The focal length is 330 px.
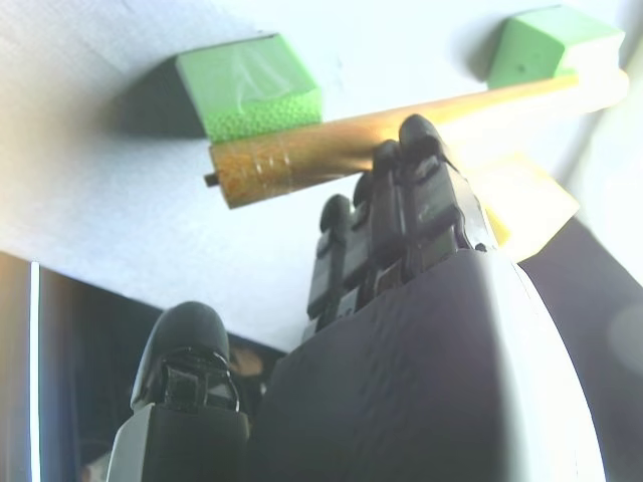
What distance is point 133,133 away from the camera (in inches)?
7.96

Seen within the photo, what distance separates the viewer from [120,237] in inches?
10.01

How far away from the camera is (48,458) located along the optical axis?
373 millimetres

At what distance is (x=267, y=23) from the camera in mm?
189

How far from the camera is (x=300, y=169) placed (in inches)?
6.10

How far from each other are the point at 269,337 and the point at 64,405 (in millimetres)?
276

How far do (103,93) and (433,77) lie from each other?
0.23 m

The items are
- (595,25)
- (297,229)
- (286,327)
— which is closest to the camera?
(595,25)

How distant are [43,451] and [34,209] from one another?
1.098 ft

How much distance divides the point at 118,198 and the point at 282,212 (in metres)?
0.13

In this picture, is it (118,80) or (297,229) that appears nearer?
(118,80)

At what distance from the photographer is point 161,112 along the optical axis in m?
0.20

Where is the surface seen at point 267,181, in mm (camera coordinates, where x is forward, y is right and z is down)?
(152, -35, -35)

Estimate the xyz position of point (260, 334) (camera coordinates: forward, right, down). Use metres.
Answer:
(0.490, -0.123, 0.116)

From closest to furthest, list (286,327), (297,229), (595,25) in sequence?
(595,25), (297,229), (286,327)

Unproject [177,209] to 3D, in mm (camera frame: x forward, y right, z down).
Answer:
(257, -130, -37)

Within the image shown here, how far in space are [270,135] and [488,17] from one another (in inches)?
8.31

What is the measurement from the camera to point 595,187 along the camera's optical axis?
480mm

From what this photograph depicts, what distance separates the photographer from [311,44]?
0.21 metres

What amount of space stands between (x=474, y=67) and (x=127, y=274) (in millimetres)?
343

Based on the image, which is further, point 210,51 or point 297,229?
point 297,229

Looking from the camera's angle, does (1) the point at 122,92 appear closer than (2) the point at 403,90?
Yes

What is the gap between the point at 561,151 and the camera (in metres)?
0.45
